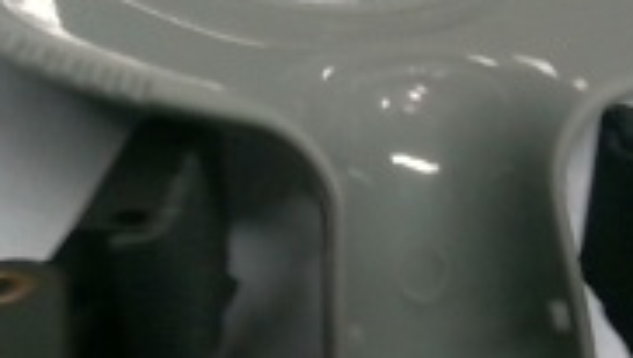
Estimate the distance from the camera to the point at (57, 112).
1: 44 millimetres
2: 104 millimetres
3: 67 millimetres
2: 104 millimetres
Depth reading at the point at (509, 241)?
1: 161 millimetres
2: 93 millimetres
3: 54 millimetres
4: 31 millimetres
2: 93 millimetres
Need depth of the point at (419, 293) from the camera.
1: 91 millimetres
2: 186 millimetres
1: 91 millimetres
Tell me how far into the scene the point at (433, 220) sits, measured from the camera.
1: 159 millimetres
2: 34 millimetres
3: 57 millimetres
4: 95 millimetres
4: 95 millimetres
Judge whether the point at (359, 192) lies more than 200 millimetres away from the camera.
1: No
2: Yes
1: No
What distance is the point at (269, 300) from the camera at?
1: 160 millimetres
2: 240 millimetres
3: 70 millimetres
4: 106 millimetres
4: 106 millimetres
